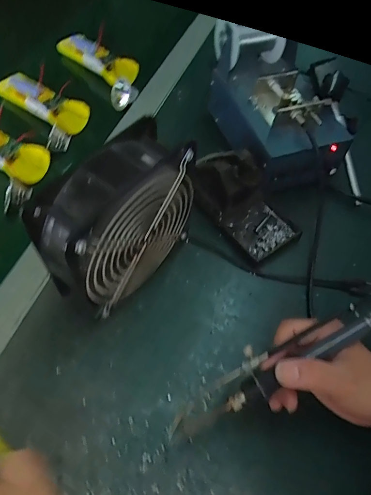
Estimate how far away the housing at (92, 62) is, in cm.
53.3
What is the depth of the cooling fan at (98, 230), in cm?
33.3
